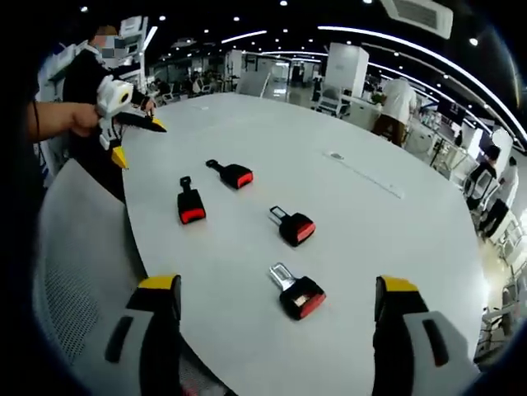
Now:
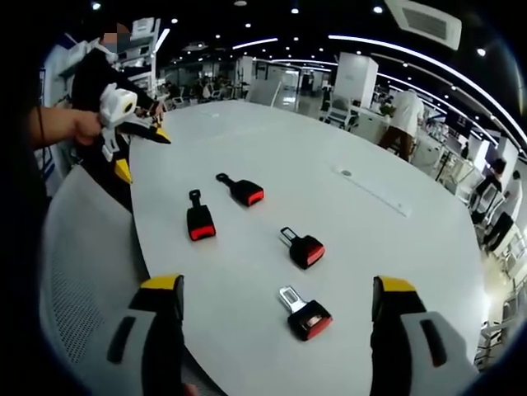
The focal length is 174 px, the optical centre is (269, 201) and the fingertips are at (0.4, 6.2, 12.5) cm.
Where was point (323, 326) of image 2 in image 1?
[316, 303]
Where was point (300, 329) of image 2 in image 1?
[293, 307]
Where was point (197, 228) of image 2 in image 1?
[187, 211]
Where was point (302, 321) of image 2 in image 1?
[294, 298]
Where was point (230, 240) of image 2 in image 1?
[220, 222]
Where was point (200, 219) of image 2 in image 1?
[190, 203]
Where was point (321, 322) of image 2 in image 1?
[313, 299]
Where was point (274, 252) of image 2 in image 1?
[264, 230]
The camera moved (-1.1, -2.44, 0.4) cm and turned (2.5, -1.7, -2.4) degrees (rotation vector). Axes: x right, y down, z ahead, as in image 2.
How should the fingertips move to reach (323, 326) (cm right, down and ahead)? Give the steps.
Match in image 1: (316, 303)
Lens distortion: too large to triangulate
Depth: about 18.0 cm
Right of the camera: about 7.1 cm
Down from the camera: about 16.5 cm
From the fingertips = (right, down, depth) - fingertips = (7.1, 16.5, 18.0) - (0.4, 6.2, 12.5) = (6.7, 10.3, 5.5) cm
Between the fingers? no
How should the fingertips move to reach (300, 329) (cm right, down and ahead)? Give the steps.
Match in image 1: (293, 307)
Lens distortion: too large to triangulate
Depth: about 17.7 cm
Right of the camera: about 4.0 cm
Down from the camera: about 16.4 cm
From the fingertips = (right, down, depth) - fingertips = (4.0, 16.4, 17.7) - (0.4, 6.2, 12.5) = (3.6, 10.2, 5.2) cm
Between the fingers? no
